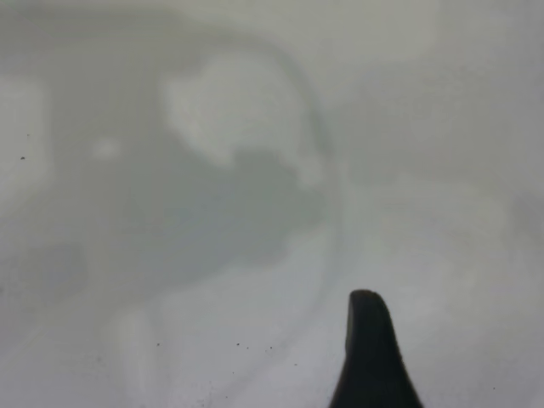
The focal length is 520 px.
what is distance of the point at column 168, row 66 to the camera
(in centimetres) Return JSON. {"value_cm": 23.0}
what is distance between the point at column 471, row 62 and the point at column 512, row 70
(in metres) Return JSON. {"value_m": 0.027}
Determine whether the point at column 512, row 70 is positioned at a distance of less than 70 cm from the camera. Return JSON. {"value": true}
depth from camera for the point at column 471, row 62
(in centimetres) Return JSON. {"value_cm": 27.5}
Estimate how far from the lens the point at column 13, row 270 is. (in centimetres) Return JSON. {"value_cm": 23.0}
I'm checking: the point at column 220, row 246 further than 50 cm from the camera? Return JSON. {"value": false}
